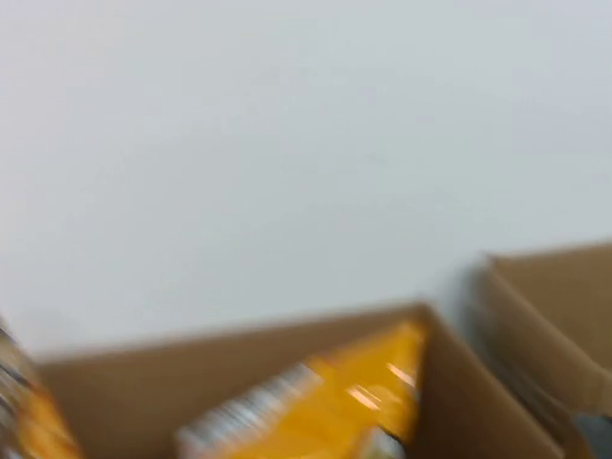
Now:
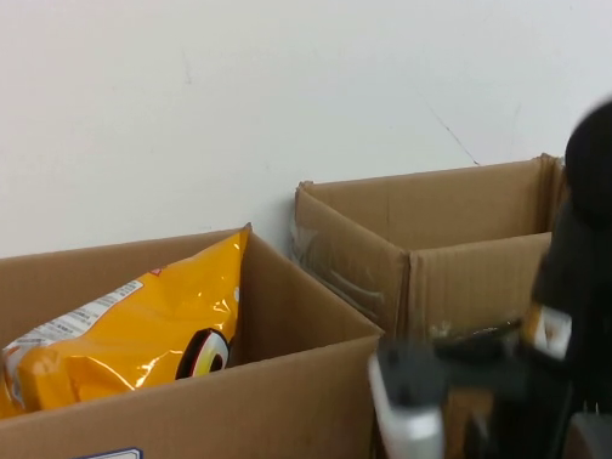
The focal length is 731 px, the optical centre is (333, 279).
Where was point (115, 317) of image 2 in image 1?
[290, 415]
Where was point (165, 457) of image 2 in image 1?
out of view
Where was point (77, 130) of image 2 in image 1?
[255, 208]
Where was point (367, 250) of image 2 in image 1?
[553, 356]
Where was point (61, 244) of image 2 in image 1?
[236, 315]
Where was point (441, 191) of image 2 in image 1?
out of view
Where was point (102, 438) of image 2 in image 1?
out of view
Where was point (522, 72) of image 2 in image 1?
out of view
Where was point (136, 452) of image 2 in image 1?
out of view
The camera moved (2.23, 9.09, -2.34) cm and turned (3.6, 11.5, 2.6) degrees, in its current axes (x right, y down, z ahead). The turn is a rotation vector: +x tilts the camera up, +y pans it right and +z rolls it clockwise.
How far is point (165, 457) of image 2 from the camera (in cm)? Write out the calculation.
In image 1: out of view, so can't triangulate
Depth ≈ 37.3 cm
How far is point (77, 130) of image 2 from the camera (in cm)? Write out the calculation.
In image 1: (255, 208)
Lens distortion: small
Without the rotation = (255, 208) rotated by (-3.6, -11.5, -2.6) degrees = (100, 259)
Parallax in y = 259 - 130 = 129 px
Pixels from centre = 259 - 279 = -20 px
Depth = (focal length × move down - pixels from centre × move ahead) / parallax = (731 × 9.09 - (-20) × (-2.34)) / 129 = (6644.79 - 46.8) / 129 = 6597.99 / 129 = 51.1 cm
